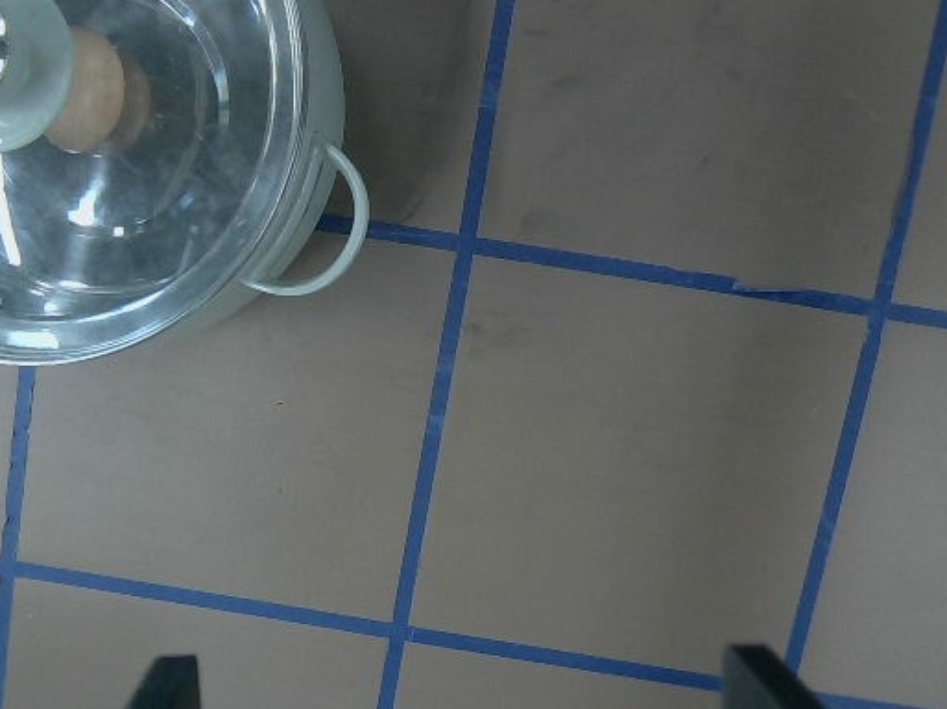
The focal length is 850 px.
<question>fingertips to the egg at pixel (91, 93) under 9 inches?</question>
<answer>No</answer>
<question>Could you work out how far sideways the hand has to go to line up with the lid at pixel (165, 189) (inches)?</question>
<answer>Left by 4.8 inches</answer>
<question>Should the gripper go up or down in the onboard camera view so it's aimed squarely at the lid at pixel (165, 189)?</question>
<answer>Up</answer>
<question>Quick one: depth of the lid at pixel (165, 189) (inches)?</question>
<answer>~16.4 inches</answer>
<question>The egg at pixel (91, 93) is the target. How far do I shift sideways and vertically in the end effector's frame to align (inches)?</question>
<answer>Left by 5.9 inches; up by 6.1 inches</answer>
